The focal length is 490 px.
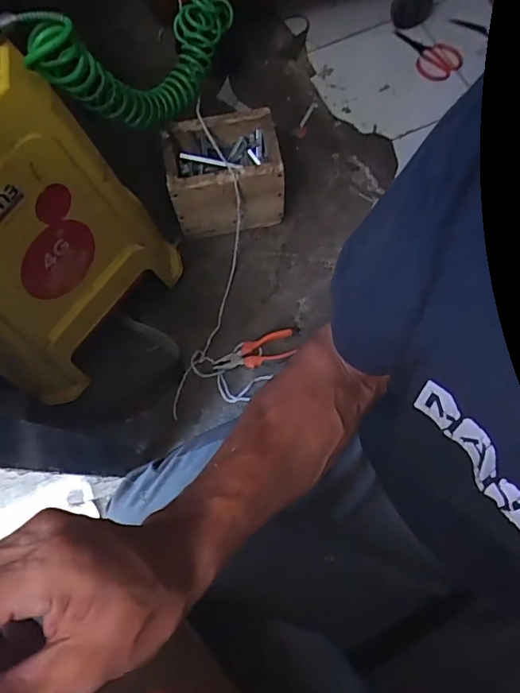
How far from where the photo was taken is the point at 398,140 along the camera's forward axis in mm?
1035

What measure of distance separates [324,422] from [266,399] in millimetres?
46

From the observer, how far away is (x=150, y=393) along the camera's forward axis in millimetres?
872

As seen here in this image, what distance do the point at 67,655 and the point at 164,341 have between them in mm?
703

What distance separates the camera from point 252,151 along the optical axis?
0.893m

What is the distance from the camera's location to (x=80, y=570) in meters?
0.213

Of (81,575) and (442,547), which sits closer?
(81,575)

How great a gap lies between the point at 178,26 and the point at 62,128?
46.6 cm

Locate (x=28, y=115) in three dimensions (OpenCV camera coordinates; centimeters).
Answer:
(-25.0, -24.9, 53.1)

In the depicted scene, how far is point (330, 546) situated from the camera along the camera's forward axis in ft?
1.827

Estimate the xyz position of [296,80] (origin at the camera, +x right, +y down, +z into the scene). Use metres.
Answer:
(0.082, -0.604, 1.117)

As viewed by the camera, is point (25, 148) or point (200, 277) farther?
point (200, 277)

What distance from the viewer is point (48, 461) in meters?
0.482

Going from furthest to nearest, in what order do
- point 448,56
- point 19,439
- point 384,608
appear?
point 448,56 > point 384,608 > point 19,439

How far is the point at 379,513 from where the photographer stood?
56.2cm

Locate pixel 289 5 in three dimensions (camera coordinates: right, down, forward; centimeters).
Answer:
(6.4, -72.6, 104.8)

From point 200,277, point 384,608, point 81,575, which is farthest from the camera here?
point 200,277

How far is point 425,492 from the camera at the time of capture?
1.416 ft

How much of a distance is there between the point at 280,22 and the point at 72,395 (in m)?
0.931

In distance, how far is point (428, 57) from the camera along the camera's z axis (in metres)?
1.105

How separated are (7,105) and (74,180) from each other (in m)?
0.127

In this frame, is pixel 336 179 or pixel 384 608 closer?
pixel 384 608

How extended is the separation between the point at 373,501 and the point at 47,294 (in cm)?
50.9
